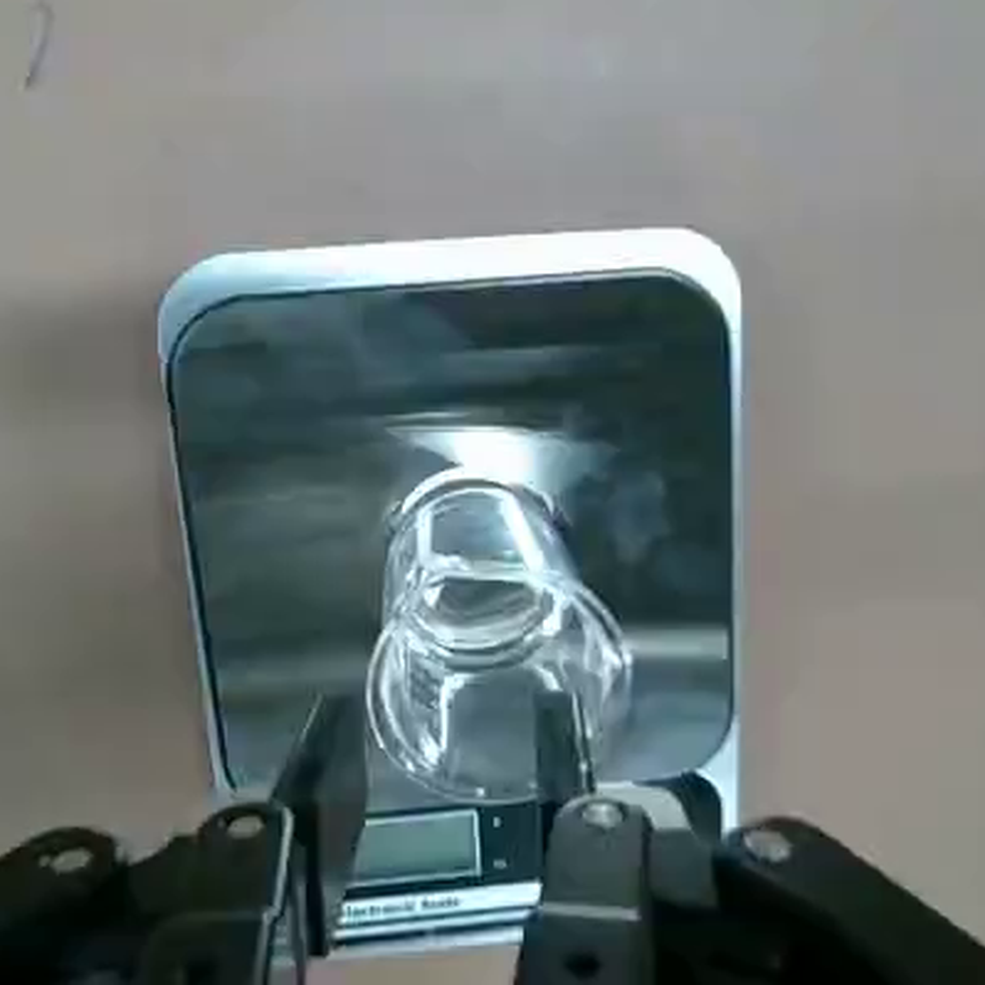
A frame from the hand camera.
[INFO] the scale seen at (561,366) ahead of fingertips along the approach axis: 97 millimeters
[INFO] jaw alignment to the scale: Right 22 millimeters / up 51 millimeters
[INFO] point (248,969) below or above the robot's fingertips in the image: Below
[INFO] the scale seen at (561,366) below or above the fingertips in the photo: Above
